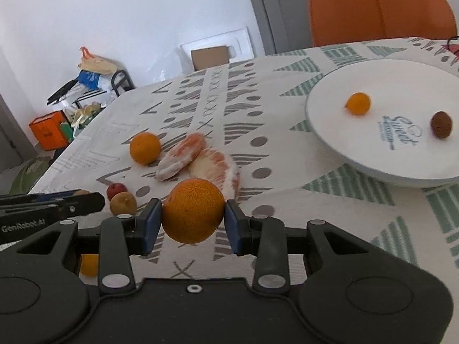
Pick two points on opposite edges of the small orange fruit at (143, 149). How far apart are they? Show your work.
Real size: about 3.9 cm
Edges: (137, 162), (152, 133)
Size in pixels = sqrt((152 - 137)^2 + (162 - 133)^2) = 33 px
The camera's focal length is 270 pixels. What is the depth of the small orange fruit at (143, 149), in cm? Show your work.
Distance from the camera = focal length * real size / size in pixels = 270 * 3.9 / 33 = 31.9 cm
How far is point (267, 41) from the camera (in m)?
1.567
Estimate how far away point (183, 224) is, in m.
0.120
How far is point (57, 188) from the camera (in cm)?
34.4
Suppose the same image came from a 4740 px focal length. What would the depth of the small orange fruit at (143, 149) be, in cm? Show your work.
Distance from the camera = focal length * real size / size in pixels = 4740 * 3.9 / 33 = 560.2 cm
